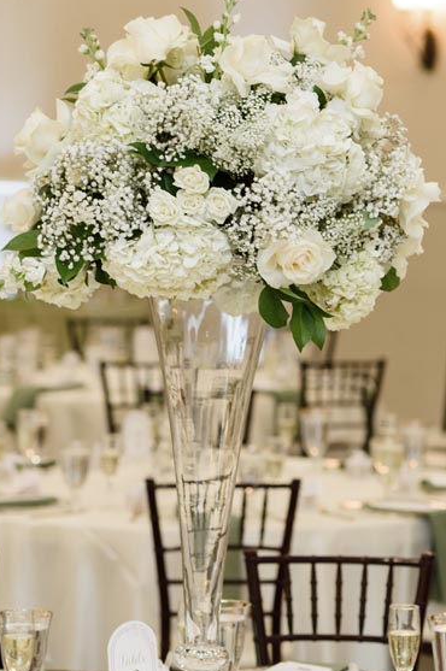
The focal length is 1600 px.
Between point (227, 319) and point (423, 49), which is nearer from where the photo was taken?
point (227, 319)

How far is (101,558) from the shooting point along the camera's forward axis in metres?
4.49

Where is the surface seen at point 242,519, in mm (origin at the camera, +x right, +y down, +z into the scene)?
(56, 519, 4495)

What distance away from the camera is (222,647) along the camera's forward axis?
8.25ft

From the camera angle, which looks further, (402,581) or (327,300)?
(402,581)

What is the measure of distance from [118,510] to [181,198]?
2520mm

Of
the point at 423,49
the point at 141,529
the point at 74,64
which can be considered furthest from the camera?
the point at 74,64

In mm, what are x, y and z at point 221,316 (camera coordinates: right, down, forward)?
(-3, -30, 2482)

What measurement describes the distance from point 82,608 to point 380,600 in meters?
0.84

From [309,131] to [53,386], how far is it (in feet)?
19.6

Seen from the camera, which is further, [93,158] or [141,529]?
[141,529]

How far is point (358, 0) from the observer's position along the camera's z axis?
10.6 meters

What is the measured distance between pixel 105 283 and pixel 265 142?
388 millimetres

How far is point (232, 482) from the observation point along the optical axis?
99.8 inches

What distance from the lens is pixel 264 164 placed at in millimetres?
2352

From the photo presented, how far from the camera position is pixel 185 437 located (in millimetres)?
2513

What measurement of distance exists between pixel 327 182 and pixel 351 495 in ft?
9.38

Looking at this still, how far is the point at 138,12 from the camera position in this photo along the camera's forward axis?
11663 millimetres

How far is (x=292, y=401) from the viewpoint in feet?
26.2

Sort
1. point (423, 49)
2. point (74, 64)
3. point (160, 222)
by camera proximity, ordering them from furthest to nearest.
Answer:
1. point (74, 64)
2. point (423, 49)
3. point (160, 222)

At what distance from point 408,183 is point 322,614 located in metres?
2.33

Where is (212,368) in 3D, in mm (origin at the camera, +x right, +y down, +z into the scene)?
(-16, 51, 2494)

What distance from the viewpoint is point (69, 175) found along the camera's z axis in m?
2.43
